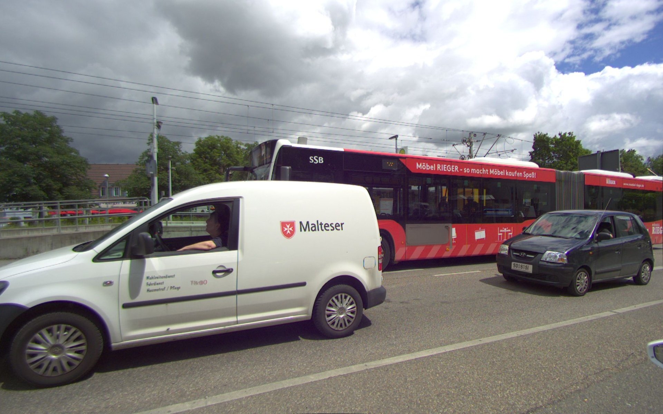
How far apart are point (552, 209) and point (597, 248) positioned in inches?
202

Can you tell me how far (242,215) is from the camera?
358 cm

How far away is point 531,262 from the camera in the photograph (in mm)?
6353

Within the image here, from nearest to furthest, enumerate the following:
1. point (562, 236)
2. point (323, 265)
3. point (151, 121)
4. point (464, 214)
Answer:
1. point (323, 265)
2. point (562, 236)
3. point (151, 121)
4. point (464, 214)

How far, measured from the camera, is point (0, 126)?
75.7 ft

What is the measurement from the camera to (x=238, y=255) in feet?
11.4

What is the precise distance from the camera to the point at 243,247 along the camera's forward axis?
351 cm

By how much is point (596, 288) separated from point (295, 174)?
256 inches

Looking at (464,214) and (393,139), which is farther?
(393,139)

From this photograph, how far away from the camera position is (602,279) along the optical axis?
6608 millimetres

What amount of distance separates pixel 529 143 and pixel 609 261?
54921 mm

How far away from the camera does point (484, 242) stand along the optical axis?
31.9 ft

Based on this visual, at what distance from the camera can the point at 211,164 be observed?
52.1m

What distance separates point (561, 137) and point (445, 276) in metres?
55.2

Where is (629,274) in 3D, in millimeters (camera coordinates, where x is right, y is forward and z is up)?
(6353, 7315, -1334)

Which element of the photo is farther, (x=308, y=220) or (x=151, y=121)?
(x=151, y=121)

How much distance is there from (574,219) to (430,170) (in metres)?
3.72

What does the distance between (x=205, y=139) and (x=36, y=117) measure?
2952cm

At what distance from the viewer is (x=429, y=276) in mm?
7675

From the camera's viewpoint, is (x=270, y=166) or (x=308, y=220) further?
(x=270, y=166)

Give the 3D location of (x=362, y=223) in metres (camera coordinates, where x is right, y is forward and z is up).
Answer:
(0.36, 4.27, -0.17)

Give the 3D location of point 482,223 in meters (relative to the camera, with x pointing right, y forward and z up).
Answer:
(4.24, 9.71, -0.39)

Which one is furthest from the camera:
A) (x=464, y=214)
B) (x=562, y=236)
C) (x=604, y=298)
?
(x=464, y=214)
